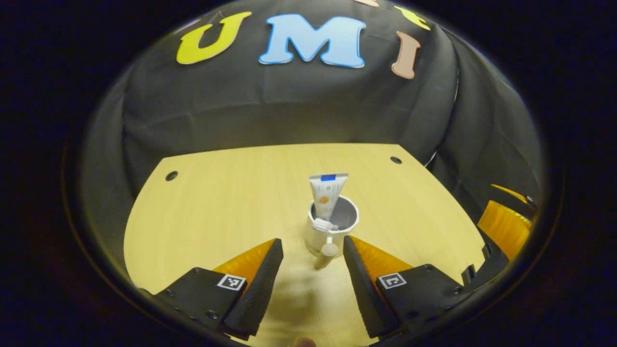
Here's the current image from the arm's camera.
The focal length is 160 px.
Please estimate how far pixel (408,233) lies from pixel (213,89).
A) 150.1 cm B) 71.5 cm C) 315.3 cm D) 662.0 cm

B

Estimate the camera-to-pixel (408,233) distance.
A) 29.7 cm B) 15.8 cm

A

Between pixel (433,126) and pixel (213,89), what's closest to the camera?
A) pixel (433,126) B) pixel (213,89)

B

